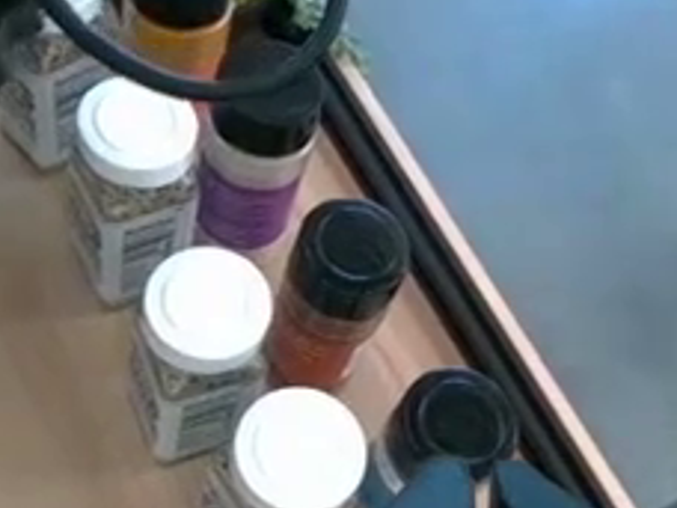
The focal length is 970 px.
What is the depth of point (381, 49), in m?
1.728
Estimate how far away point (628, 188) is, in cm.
171.1
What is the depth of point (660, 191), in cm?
173.2
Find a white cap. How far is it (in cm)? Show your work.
Position in the image: (206, 289)
Opposite edges: (144, 310), (271, 310)
Span in pixels = 271 − 144 = 127 px
True span ≈ 4.4 cm
Distance = focal length × true span / span in pixels = 970 × 4.4 / 127 = 33.6 cm
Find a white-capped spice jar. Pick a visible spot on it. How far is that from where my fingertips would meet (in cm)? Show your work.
Where the fingertips would meet: pixel (485, 496), depth ≈ 10.9 cm
White-capped spice jar: pixel (132, 176), depth ≈ 36.0 cm
Forward = object depth − fingertip depth = 36.0 − 10.9 = 25.1 cm
Right of the fingertips ≈ -10.8 cm
Down from the fingertips ≈ -7.7 cm
Distance = √(forward² + right² + down²) = √(25.1² + (-10.8)² + (-7.7)²) = 28.4 cm
